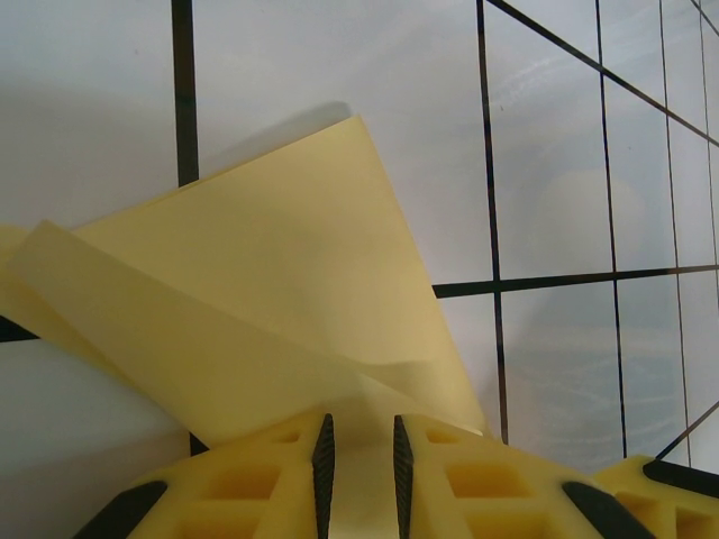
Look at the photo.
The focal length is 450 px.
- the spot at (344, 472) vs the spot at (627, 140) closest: The spot at (344, 472)
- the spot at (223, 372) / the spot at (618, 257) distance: 0.202 metres
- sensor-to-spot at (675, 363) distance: 0.263 metres
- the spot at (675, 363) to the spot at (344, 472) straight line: 0.251 metres
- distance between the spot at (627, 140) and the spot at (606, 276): 0.080 metres
